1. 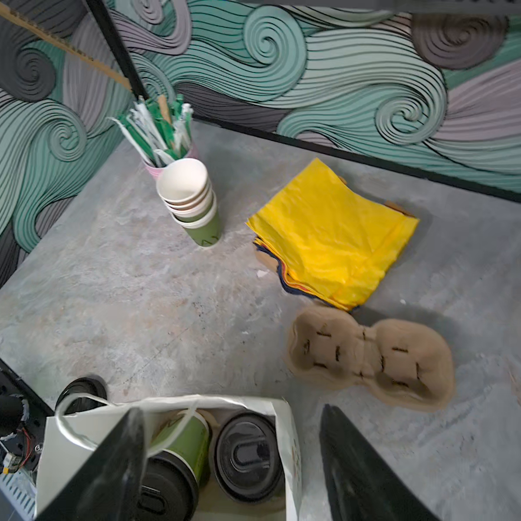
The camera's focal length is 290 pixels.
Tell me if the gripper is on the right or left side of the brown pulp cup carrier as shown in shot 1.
left
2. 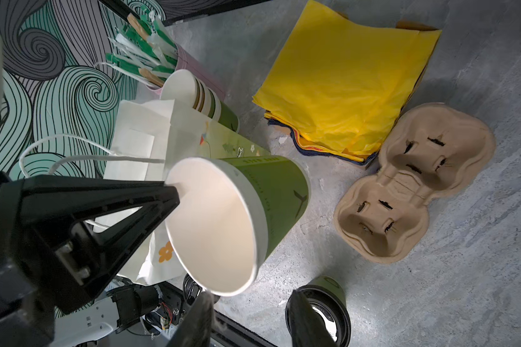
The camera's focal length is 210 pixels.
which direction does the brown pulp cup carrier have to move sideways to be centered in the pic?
left
